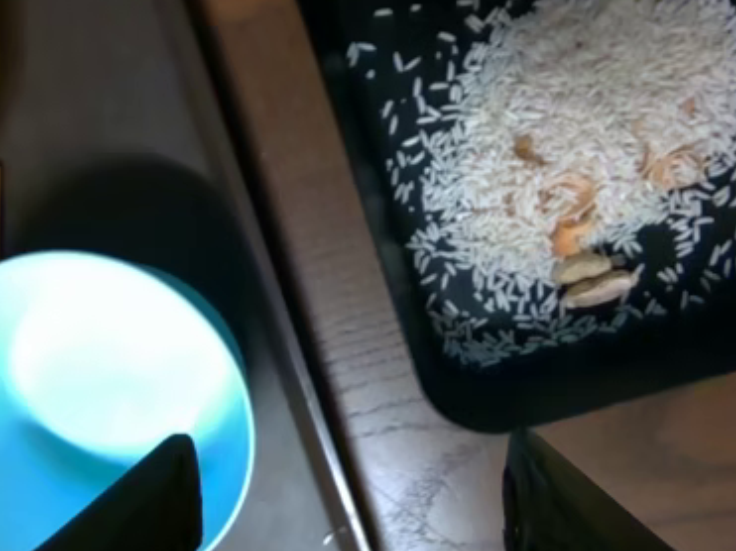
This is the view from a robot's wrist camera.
Measured from the camera, the point at (675, 375) is 9 in away.
The straight-line distance between the point at (693, 207) and the point at (82, 496) is 10 in.
The z-distance from the camera to the point at (243, 484) is 8 in.
